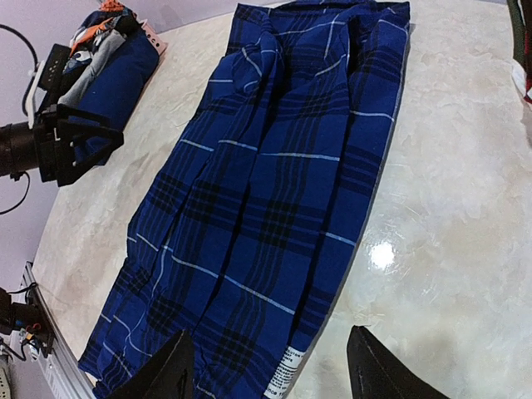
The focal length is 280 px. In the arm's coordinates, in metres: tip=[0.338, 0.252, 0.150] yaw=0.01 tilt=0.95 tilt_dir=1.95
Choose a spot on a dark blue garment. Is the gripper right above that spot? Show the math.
Dark blue garment: pixel (246, 224)
Spot straight below the gripper: (349, 327)
Gap right in the image ≈ -0.084 m
Gap up in the image ≈ 0.099 m
Image right, in the arm's axes = (cos(yaw), sin(yaw)) = (cos(0.01), sin(0.01)) = (1.000, 0.010)
Image up, in the arm's axes = (-sin(yaw), cos(yaw)) = (-0.010, 1.000)
Move = gap right × image right + gap up × image up = -0.084 × (1.000, 0.010) + 0.099 × (-0.010, 1.000) = (-0.085, 0.098) m
Target = tip + move = (0.338, 0.252) + (-0.085, 0.098) = (0.253, 0.350) m
Distance to move = √((-0.085)² + 0.098²) = 0.130 m
Lined up (within 0.02 m)? 0.130 ≥ 0.02, so no
